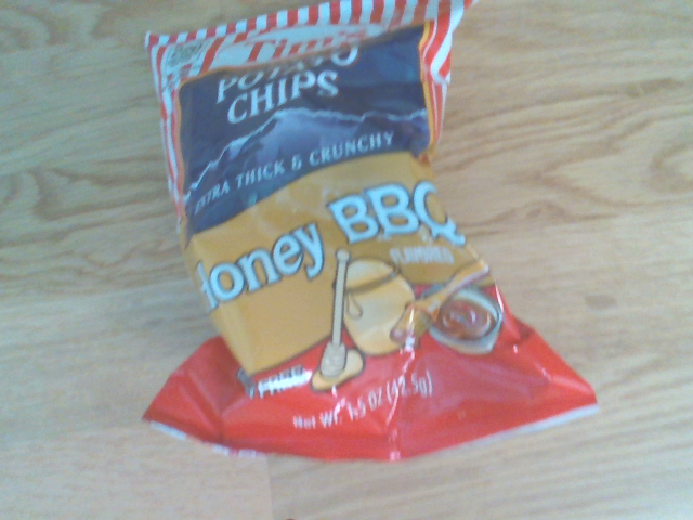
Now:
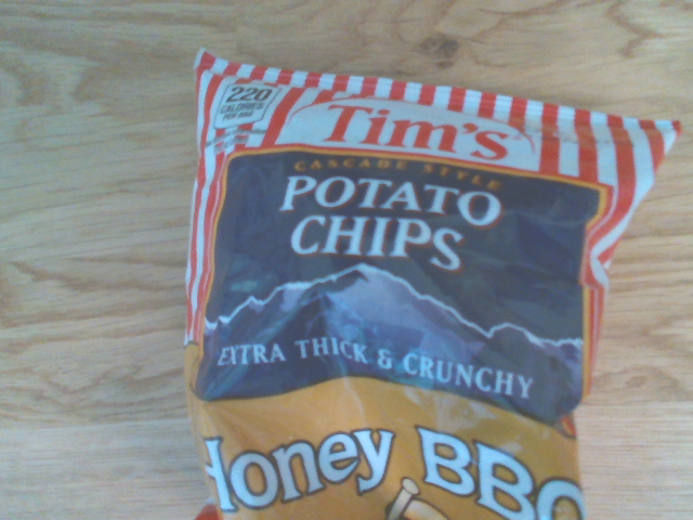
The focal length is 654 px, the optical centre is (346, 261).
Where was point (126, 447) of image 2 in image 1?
[155, 305]
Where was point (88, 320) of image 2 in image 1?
[116, 208]
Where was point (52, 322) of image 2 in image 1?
[87, 212]
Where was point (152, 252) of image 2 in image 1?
[164, 152]
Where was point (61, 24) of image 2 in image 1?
out of view
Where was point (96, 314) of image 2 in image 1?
[123, 203]
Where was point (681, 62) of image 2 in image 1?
out of view
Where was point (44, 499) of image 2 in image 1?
[90, 352]
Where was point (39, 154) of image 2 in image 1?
[66, 82]
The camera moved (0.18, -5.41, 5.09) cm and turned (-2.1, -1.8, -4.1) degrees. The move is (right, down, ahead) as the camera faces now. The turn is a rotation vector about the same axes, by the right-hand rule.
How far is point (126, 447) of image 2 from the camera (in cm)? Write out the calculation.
In image 1: (155, 305)
Lens distortion: small
Corrected for the turn = (155, 305) rotated by (2.1, 1.8, 4.1) degrees = (176, 268)
Parallax in y = 268 − 447 = -179 px
Pixels from centre = 268 − 261 = 7 px
Depth = (focal length × move down − pixels from centre × move ahead) ÷ parallax = (654 × (-5.41) − 7 × 5.09) ÷ (-179) = (-3538.14 − 35.63) ÷ (-179) = -3573.77 ÷ (-179) = 20.0 cm
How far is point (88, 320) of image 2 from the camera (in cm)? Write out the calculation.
In image 1: (116, 208)
Lens distortion: small
Corrected for the turn = (116, 208) rotated by (2.1, 1.8, 4.1) degrees = (143, 169)
Parallax in y = 169 − 320 = -151 px
Pixels from centre = 169 − 261 = -92 px
Depth = (focal length × move down − pixels from centre × move ahead) ÷ parallax = (654 × (-5.41) − (-92) × 5.09) ÷ (-151) = (-3538.14 − (-468.28)) ÷ (-151) = -3069.86 ÷ (-151) = 20.3 cm
